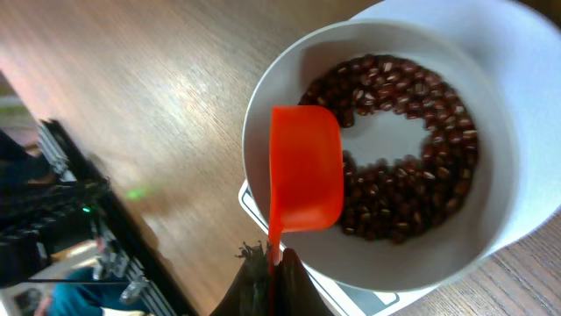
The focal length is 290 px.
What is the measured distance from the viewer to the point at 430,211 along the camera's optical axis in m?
0.142

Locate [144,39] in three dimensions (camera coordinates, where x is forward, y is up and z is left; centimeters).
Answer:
(31.9, 13.4, 15.1)

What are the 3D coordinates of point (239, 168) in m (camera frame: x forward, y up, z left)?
(0.281, -0.010, 0.038)

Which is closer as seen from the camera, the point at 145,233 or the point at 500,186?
the point at 500,186

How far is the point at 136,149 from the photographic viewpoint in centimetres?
37.9

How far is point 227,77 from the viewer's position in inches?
10.40

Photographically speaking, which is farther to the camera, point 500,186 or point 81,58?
point 81,58

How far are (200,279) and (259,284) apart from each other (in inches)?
13.18

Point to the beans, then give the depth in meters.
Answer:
(438, 115), 0.136 meters

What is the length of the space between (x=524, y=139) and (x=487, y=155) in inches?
0.87

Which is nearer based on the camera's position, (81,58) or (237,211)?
(237,211)

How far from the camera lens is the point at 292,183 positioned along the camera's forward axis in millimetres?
106

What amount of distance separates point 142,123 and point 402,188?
0.320 meters

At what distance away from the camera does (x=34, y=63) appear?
50.2 cm

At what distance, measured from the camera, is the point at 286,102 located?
6.21 inches

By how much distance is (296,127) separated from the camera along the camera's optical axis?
0.365ft

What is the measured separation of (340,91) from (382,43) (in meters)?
0.034

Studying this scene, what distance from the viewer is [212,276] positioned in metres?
0.346
